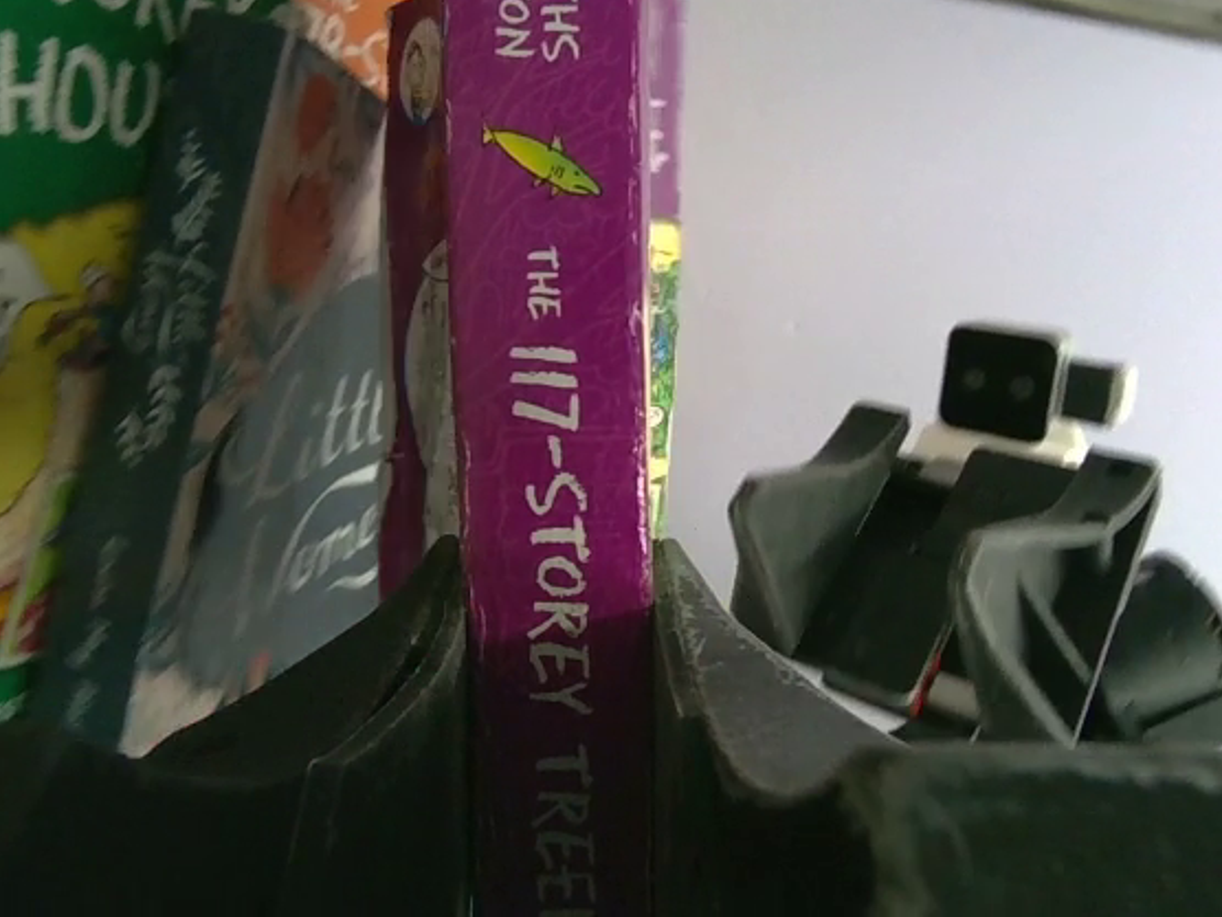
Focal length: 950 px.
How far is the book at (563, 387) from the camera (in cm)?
10.9
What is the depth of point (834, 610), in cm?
30.2
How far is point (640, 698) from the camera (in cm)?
8.4
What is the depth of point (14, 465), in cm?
16.9
